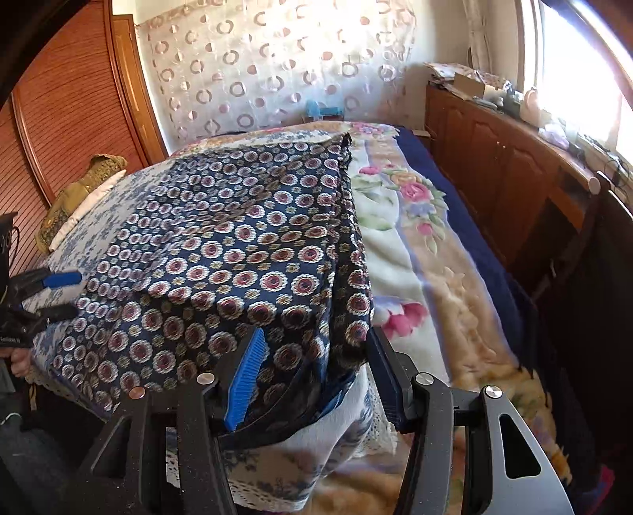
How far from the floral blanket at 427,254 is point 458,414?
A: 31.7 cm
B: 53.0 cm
B
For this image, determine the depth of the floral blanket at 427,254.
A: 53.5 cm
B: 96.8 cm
A
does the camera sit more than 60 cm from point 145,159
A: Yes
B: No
A
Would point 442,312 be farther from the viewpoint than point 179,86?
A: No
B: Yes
A
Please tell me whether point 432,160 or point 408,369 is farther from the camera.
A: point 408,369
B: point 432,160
B
